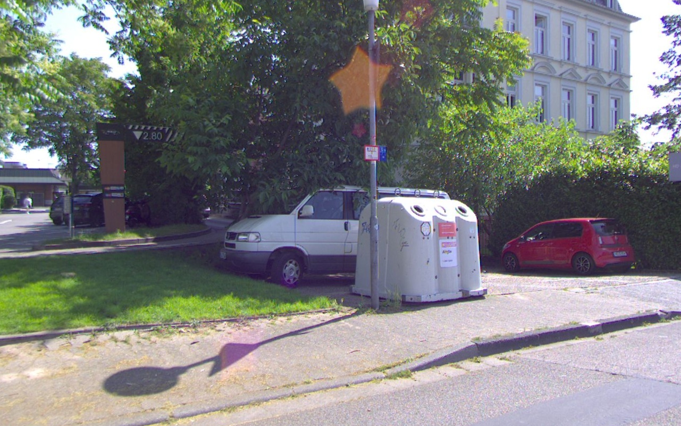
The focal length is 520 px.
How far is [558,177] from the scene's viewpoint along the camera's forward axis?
16.5 m

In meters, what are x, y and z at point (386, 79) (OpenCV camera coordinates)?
(0.82, -2.30, 9.38)

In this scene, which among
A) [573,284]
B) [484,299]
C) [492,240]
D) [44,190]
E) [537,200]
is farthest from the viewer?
[44,190]

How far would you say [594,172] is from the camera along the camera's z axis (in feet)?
51.5

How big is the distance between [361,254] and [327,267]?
4.70 feet

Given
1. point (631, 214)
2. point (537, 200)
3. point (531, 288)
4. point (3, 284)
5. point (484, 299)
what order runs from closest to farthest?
point (3, 284) < point (484, 299) < point (531, 288) < point (631, 214) < point (537, 200)

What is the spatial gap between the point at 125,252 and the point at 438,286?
5747 mm

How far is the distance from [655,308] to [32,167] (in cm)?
8180

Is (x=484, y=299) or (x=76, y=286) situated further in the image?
(x=484, y=299)

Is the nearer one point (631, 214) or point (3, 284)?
point (3, 284)

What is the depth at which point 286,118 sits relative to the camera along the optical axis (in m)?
11.2

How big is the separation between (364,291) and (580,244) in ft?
25.7

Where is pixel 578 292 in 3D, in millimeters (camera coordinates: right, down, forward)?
(3900, 1260, 8776)

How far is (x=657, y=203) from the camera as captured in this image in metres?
14.2

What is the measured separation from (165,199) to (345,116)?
45.7ft

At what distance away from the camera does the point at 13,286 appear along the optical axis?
614cm

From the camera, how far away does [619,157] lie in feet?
50.3

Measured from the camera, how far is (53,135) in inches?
2078

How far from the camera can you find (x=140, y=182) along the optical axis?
29.3 meters

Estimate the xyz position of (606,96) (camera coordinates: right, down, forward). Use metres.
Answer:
(16.15, -6.84, 32.30)

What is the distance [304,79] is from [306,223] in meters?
2.69

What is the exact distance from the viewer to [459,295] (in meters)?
7.94

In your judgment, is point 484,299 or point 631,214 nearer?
point 484,299
